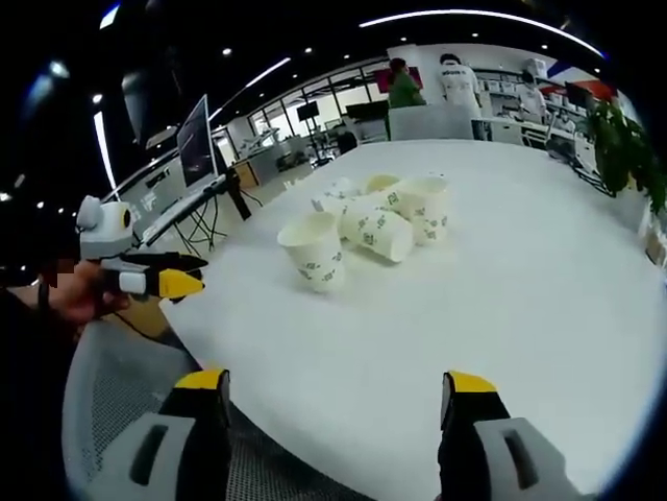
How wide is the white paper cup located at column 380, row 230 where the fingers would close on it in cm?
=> 5.6 centimetres
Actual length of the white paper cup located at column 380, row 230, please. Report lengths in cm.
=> 10.3 centimetres
